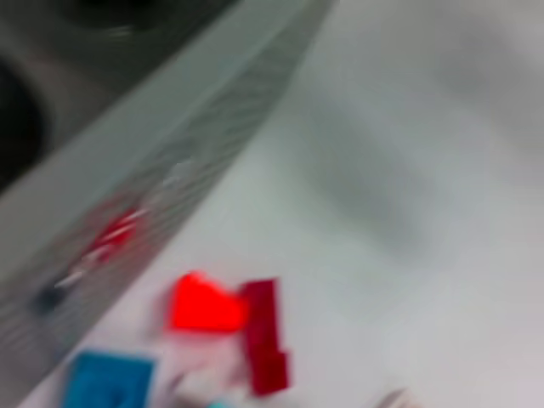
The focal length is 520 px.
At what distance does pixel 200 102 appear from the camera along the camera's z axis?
96 mm

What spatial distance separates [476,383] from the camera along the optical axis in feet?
0.85

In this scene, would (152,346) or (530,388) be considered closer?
(152,346)

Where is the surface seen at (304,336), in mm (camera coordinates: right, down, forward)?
(18, 61, 245)

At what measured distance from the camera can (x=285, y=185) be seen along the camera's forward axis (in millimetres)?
274

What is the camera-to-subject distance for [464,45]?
0.35 metres

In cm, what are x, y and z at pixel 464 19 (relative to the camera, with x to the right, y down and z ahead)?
(13.7, -13.0, 36.2)

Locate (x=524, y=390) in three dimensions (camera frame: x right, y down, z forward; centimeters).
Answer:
(13.0, 9.3, 26.4)

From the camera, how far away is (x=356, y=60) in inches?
12.68

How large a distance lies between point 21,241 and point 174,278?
0.17m

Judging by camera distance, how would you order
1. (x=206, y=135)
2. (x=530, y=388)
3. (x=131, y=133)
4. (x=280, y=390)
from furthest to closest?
1. (x=530, y=388)
2. (x=280, y=390)
3. (x=206, y=135)
4. (x=131, y=133)

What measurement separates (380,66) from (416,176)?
0.251ft

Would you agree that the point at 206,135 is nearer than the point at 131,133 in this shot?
No

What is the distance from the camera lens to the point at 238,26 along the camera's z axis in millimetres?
105

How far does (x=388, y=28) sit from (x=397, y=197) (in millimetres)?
122

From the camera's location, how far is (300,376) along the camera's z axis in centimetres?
23.7

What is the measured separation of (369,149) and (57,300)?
20.7 centimetres

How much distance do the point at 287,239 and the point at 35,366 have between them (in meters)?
0.13

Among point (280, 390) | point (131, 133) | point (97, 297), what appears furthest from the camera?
point (280, 390)

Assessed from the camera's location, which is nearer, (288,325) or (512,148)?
(288,325)

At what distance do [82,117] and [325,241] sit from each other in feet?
0.45

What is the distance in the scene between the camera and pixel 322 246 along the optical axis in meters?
0.27

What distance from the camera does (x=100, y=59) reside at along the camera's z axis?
272mm
